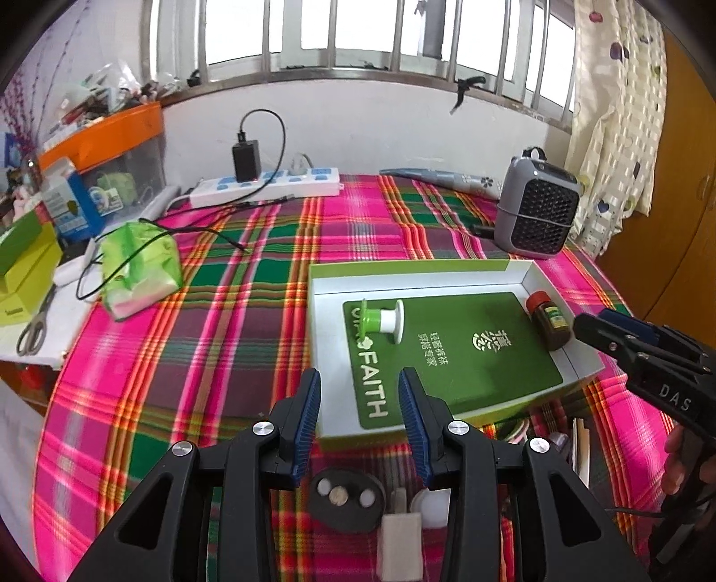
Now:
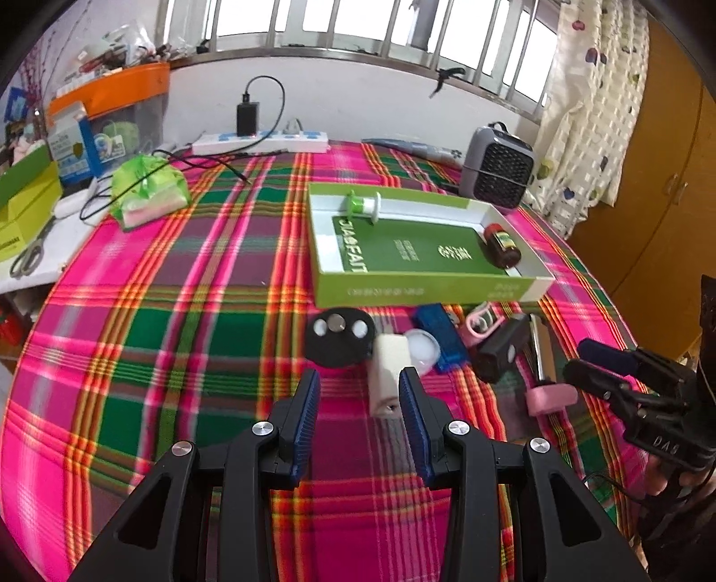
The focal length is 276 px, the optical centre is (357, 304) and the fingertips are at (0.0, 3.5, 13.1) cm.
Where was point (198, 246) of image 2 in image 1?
[189, 353]
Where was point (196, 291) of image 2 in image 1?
[190, 420]
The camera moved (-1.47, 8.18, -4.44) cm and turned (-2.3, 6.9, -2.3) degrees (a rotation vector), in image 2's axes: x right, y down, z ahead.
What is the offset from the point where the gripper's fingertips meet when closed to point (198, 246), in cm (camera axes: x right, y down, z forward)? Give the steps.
Match in image 1: (189, 353)
Lens distortion: too large to triangulate
Depth by eye ≈ 22.5 cm
Right of the camera ≈ -15.0 cm
Down from the camera ≈ -5.5 cm
From the fingertips = (right, down, depth) − fingertips = (-15.0, -5.5, 22.5) − (0.0, 3.5, 13.1) = (-15.0, -9.0, 9.4) cm
If I closed now, would that point be between the fingertips? no
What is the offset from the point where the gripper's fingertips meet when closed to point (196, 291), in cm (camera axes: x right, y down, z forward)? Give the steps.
Match in image 1: (190, 420)
Lens distortion: too large to triangulate
Depth by eye ≈ 19.0 cm
Right of the camera ≈ -12.5 cm
Down from the camera ≈ -1.0 cm
From the fingertips = (right, down, depth) − fingertips = (-12.5, -1.0, 19.0) − (0.0, 3.5, 13.1) = (-12.5, -4.5, 5.9) cm
If I closed now, would that point be between the fingertips? no
